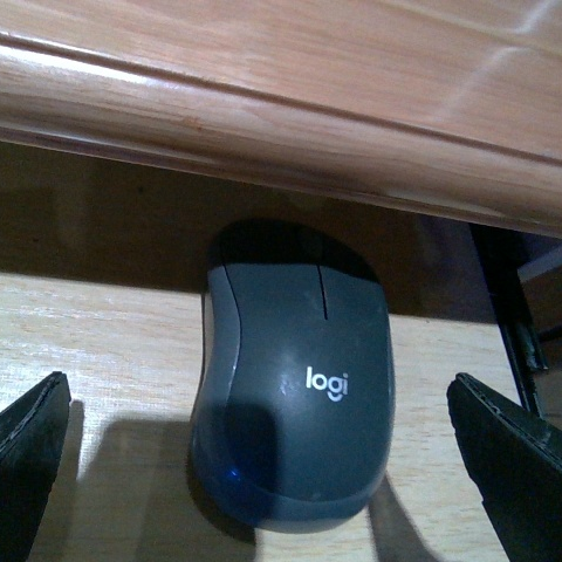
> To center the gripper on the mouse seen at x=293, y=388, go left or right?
right
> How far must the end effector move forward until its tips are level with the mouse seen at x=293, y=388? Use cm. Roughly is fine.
1 centimeter
